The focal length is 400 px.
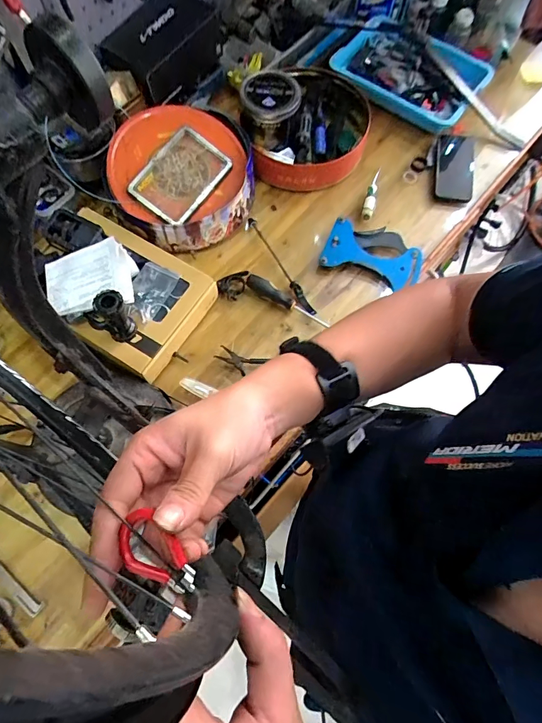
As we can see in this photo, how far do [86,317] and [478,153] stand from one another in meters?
0.942

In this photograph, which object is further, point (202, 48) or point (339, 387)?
point (202, 48)

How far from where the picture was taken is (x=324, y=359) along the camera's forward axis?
0.323 meters

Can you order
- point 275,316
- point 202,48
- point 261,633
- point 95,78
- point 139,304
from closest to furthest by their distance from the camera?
point 261,633, point 95,78, point 139,304, point 275,316, point 202,48

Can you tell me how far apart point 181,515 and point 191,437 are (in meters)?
0.050

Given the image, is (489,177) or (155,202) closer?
(155,202)

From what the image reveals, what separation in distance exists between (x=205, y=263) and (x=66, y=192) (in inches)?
13.19

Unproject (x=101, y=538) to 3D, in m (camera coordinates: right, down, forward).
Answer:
(-0.095, 0.100, 0.209)

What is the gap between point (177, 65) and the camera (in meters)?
0.913

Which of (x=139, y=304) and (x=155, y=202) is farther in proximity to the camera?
(x=155, y=202)

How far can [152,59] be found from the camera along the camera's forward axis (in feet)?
2.944

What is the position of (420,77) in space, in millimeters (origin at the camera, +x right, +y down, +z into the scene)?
(350, -669, 1054)

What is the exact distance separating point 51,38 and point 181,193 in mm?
596

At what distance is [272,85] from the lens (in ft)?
2.911

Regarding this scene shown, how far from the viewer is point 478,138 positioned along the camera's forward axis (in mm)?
1009

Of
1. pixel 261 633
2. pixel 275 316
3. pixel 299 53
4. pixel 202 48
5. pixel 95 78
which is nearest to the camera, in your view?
pixel 261 633

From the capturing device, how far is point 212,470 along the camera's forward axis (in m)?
0.230

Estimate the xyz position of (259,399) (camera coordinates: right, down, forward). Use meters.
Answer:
(-0.010, 0.029, 0.281)

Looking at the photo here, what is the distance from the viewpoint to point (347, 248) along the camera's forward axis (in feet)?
2.759

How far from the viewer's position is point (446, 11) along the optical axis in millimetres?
1170

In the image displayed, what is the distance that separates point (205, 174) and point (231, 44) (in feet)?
1.179

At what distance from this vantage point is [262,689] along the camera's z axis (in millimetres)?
173

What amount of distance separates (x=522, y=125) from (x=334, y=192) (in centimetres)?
66.8
